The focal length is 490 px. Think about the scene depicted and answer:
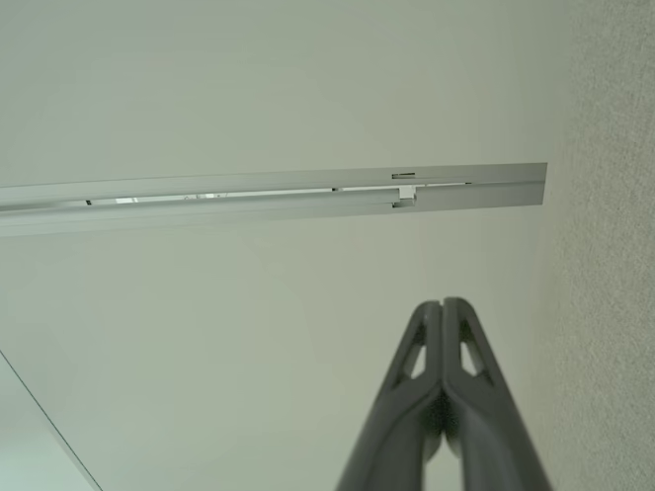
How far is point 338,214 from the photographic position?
0.746 m

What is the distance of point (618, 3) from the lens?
25.5cm

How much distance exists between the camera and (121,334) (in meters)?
0.882

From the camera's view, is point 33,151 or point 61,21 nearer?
point 61,21

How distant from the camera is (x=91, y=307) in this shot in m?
0.858

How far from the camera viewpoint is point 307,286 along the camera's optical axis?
32.26 inches

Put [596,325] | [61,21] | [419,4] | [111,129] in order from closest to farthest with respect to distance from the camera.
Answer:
1. [596,325]
2. [419,4]
3. [61,21]
4. [111,129]

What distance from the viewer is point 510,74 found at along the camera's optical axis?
64.1 cm

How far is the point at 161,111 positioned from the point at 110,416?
587 millimetres

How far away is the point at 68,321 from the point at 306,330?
0.379 meters

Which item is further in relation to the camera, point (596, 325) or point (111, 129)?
point (111, 129)

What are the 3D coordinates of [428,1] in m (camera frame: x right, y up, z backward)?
(0.126, 0.305, -0.611)

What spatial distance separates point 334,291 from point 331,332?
0.085 metres

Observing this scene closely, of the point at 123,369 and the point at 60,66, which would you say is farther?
the point at 123,369

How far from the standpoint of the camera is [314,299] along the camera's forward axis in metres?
0.832

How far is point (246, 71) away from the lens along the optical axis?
0.688 meters

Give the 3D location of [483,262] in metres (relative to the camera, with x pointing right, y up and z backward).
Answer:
(0.258, -0.027, -0.779)

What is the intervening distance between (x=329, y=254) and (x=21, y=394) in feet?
2.011

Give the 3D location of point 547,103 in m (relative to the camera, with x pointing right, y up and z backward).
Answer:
(0.305, 0.201, -0.648)

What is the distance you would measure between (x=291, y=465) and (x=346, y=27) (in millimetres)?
849

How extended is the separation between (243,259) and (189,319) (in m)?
0.154

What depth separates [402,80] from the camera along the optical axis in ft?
2.186

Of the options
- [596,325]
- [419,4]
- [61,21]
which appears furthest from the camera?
[61,21]
